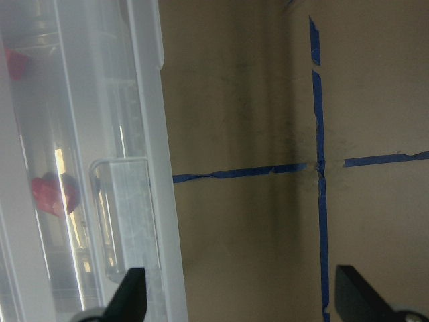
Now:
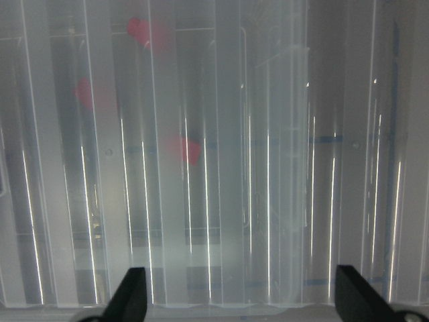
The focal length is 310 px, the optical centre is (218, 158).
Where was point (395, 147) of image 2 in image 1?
[325, 179]
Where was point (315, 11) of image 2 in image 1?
[209, 13]
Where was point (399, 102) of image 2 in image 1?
[327, 123]
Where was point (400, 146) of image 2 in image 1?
[332, 177]
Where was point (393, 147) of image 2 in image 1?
[324, 178]
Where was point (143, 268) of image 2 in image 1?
on the gripper
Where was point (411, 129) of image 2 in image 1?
[345, 155]
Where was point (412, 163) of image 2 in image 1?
[349, 197]
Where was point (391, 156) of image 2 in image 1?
[321, 190]
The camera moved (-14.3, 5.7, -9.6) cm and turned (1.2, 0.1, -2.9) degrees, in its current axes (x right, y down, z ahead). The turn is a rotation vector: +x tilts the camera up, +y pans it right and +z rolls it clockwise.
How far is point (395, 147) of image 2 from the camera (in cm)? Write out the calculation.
In image 1: (325, 179)
Lens distortion: small
Corrected for the turn = (325, 179) rotated by (-1.2, -0.1, 2.9) degrees = (323, 191)
Shift in x = 323 − 395 = -72 px
Pixels from centre = 323 − 218 = 105 px
Depth = (focal length × move right − pixels from centre × move ahead) ÷ shift = (310 × (-14.3) − 105 × (-9.6)) ÷ (-72) = (-4433 − (-1008)) ÷ (-72) = -3425 ÷ (-72) = 47.6 cm
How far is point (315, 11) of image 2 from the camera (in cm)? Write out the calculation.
In image 1: (209, 13)
Lens distortion: small
Corrected for the turn = (209, 13) rotated by (-1.2, -0.1, 2.9) degrees = (216, 21)
Shift in x = 216 − 315 = -99 px
Pixels from centre = 216 − 218 = -2 px
Depth = (focal length × move right − pixels from centre × move ahead) ÷ shift = (310 × (-14.3) − (-2) × (-9.6)) ÷ (-99) = (-4433 − 19.2) ÷ (-99) = -4452.2 ÷ (-99) = 45.0 cm
